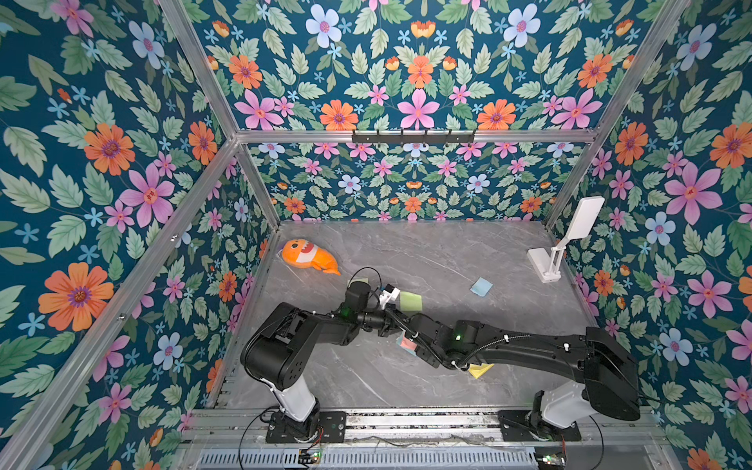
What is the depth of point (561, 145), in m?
0.996
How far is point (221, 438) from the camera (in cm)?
73.2
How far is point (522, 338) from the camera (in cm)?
50.1
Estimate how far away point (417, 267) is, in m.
1.089
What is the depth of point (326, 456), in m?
0.715
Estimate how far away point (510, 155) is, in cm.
103.2
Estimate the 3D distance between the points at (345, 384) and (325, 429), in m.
0.121
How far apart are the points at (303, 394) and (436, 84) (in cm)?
87.6
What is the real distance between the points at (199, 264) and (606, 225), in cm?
127.2
